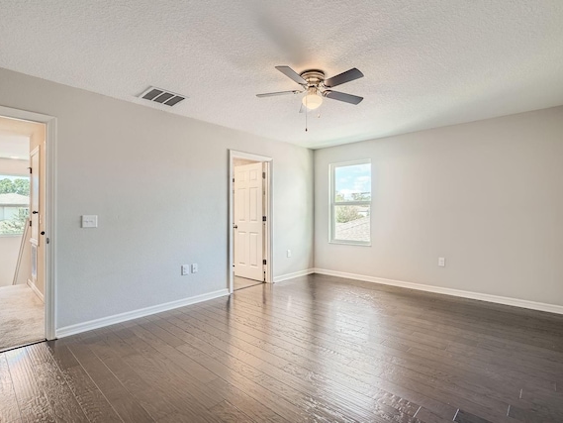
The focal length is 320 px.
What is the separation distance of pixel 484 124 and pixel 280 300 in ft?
12.0

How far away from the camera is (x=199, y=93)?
11.2 feet

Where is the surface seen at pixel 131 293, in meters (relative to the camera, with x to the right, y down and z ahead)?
(-1.72, 0.94, 3.73)

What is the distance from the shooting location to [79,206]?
3.35m

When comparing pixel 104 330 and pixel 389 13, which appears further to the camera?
pixel 104 330

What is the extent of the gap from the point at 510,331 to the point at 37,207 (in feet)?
20.0

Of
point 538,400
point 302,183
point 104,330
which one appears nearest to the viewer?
point 538,400

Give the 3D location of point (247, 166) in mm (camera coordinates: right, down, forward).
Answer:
(-592, -791, 5700)

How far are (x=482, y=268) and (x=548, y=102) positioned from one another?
7.14 feet

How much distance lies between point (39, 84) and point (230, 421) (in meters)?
3.33

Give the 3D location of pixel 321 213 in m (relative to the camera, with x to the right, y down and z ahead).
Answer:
(0.77, 0.04, 6.17)

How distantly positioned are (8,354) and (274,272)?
3469mm

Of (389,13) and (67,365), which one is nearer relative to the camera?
(389,13)

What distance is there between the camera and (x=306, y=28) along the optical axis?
2.18 meters

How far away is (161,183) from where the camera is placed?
4011mm

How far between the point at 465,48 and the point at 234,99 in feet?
7.41

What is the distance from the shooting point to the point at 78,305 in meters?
3.34

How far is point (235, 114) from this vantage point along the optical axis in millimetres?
4097

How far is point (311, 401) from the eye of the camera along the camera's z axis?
204 centimetres

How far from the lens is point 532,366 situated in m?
2.42

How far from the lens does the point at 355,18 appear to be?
2067mm

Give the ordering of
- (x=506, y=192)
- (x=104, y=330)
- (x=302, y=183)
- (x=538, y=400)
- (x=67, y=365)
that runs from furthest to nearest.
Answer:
(x=302, y=183) → (x=506, y=192) → (x=104, y=330) → (x=67, y=365) → (x=538, y=400)

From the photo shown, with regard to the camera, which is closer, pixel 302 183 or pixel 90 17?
pixel 90 17
